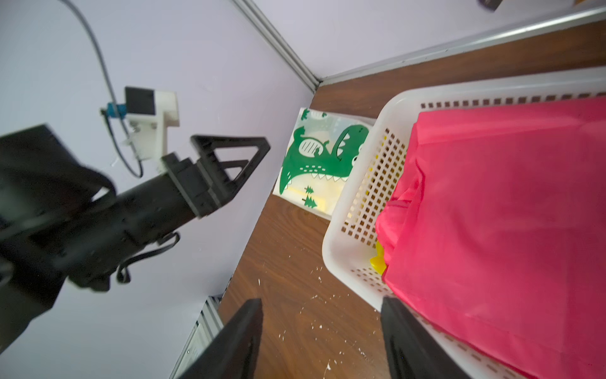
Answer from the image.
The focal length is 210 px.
With respect to the fingers, the pink folded raincoat at x=507, y=197 is located on the right.
To be in line with the basket at x=337, y=252, the fingertips should slide four centimetres to the right.
The depth of the pink folded raincoat at x=507, y=197 is twenty centimetres.
